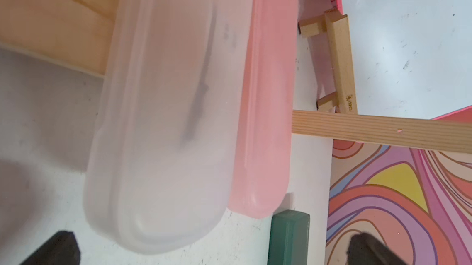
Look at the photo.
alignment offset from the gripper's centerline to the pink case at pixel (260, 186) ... right: 0.028 meters, then down: 0.041 meters
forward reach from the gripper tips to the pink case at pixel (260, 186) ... 0.070 meters
